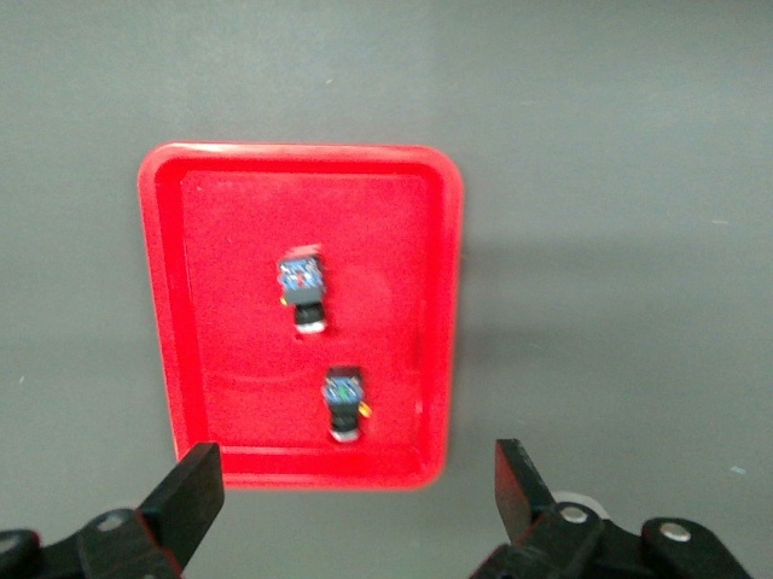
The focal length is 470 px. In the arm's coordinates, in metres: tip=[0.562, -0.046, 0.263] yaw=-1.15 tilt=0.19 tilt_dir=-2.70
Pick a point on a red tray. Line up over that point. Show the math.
Red tray: at (226, 205)
Spot straight below the gripper: (376, 280)
Offset right in the picture ≈ -0.127 m
Offset up in the picture ≈ 0.070 m
Picture right, in the arm's axes = (cos(yaw), sin(yaw)) = (cos(-1.15), sin(-1.15)) = (0.408, -0.913)
Picture up, in the arm's axes = (-sin(yaw), cos(yaw)) = (0.913, 0.408)
Move = offset right × picture right + offset up × picture up = -0.127 × (0.408, -0.913) + 0.070 × (0.913, 0.408) = (0.012, 0.145) m
New position = tip + move = (0.562, -0.046) + (0.012, 0.145) = (0.574, 0.099) m
Length of the move = √(0.012² + 0.145²) = 0.145 m
Lined up to begin with (within 0.02 m)? 0.145 ≥ 0.02, so no
